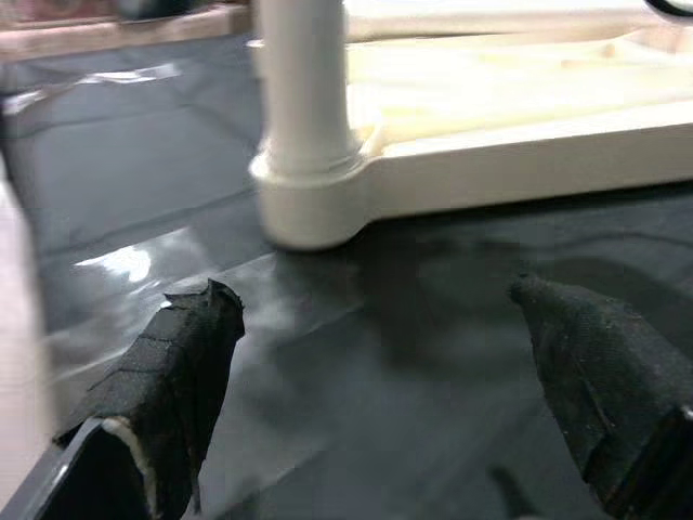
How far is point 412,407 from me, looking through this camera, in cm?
14.0 cm
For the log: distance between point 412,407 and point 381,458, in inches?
0.8 in
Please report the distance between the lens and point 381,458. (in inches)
5.0 in
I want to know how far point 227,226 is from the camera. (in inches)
8.9 in
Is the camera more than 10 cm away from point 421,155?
yes
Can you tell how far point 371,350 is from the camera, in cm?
15.9 cm
